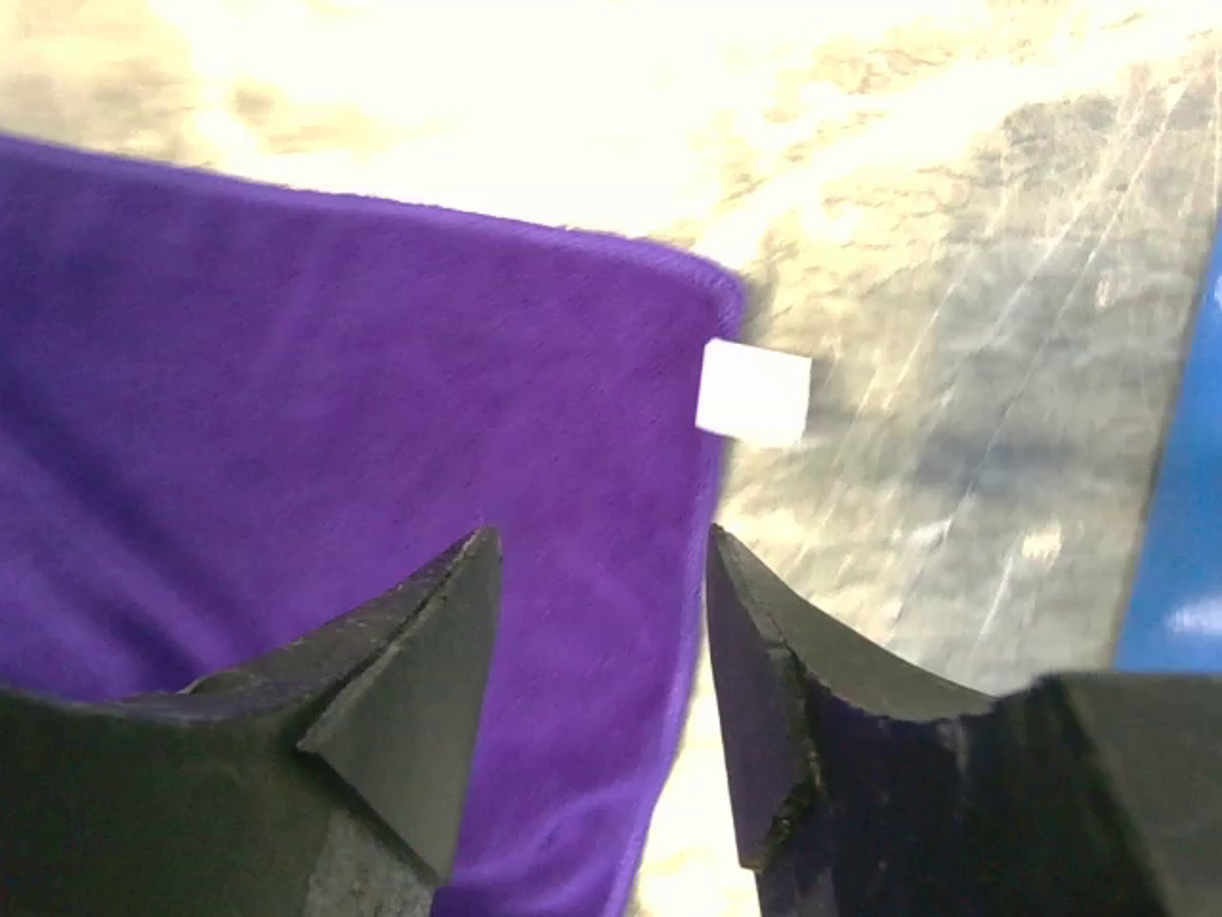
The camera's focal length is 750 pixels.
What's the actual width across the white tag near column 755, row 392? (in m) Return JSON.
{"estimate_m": 0.032}
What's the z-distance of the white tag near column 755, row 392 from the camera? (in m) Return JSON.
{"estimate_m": 0.221}
